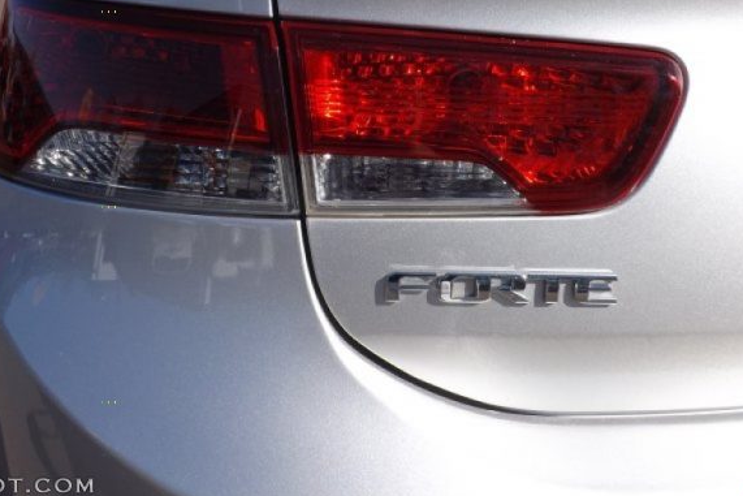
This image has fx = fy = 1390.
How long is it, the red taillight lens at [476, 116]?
About 210 mm
